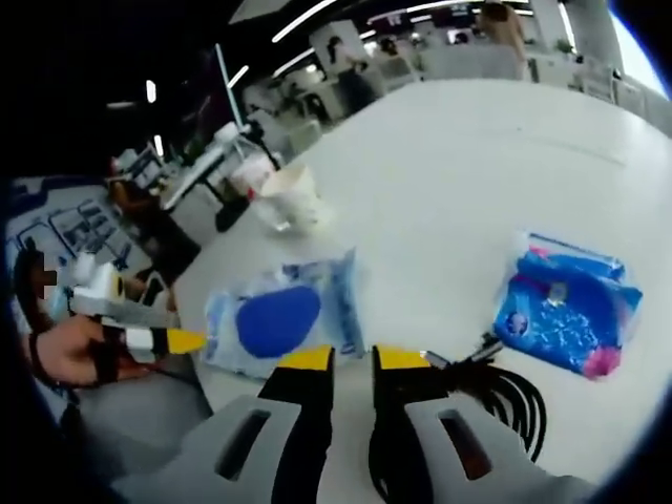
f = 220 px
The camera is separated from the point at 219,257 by 37 cm.
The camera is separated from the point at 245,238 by 37 cm.
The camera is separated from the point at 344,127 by 59 cm.
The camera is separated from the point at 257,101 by 329 cm.
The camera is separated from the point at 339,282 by 20 cm.
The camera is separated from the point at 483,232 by 19 cm.
